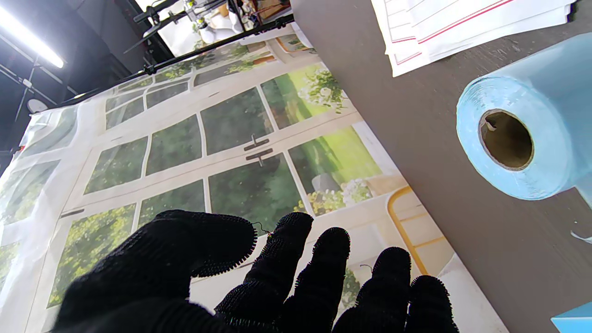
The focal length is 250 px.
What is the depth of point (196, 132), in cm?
75.5
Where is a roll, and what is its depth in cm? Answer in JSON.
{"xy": [523, 139], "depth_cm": 15.7}
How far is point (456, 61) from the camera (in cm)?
26.0
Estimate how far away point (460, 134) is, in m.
0.200
